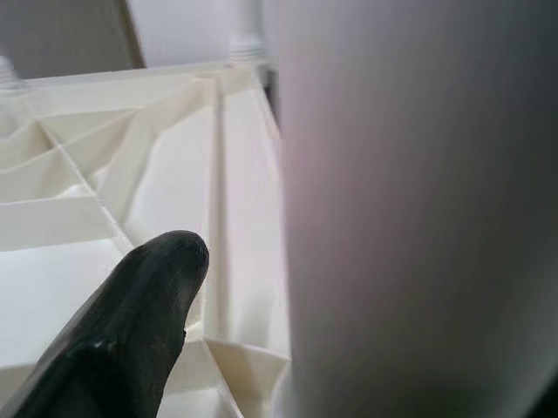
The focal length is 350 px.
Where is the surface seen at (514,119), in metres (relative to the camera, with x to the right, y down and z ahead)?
(0.056, -0.020, 0.084)

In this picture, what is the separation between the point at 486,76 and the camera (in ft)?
0.276

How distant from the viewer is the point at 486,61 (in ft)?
0.276

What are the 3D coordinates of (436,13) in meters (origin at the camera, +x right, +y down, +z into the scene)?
(0.040, -0.049, 0.090)

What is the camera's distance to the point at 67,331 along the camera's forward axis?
0.061 metres

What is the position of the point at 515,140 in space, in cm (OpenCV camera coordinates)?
(5.7, -1.5, 8.4)

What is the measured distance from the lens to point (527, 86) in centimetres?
8.1

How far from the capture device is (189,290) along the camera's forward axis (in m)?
0.088

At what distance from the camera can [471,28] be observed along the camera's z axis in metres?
0.085

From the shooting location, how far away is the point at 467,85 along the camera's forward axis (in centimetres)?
8.6

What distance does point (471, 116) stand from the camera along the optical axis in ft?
0.286

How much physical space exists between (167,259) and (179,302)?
0.010 metres

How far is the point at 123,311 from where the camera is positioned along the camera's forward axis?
0.061 meters
